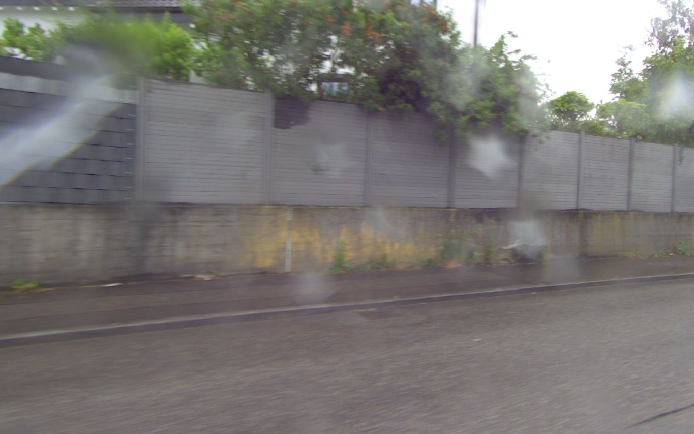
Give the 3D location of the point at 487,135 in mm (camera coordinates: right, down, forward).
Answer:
(2976, -1667, 10379)

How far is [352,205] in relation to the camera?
8.96 metres

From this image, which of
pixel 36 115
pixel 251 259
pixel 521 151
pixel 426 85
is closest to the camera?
pixel 36 115

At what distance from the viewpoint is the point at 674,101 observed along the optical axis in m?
13.4

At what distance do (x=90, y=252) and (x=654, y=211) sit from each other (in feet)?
42.8

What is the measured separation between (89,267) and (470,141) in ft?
23.3

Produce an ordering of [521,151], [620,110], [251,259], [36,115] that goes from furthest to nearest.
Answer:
[620,110] → [521,151] → [251,259] → [36,115]

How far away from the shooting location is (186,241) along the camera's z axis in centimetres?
774

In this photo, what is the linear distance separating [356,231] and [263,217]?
171 centimetres

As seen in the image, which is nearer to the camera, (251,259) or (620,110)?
(251,259)

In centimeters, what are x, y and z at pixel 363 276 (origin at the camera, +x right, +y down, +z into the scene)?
(30, 97, 867)

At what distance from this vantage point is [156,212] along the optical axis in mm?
7554

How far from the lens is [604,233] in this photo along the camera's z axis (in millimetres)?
11998

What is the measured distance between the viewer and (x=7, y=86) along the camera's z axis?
6739mm

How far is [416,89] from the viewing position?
9.68 metres

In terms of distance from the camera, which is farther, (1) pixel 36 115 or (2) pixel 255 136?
(2) pixel 255 136

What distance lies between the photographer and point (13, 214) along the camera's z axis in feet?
22.3

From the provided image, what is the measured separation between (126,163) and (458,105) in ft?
18.1

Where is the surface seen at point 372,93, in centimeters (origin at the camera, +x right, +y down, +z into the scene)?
(48, -214, 901)

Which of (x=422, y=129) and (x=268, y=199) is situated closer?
(x=268, y=199)

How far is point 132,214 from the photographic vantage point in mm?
7414

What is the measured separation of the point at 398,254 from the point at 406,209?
32.4 inches

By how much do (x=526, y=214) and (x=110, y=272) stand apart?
320 inches
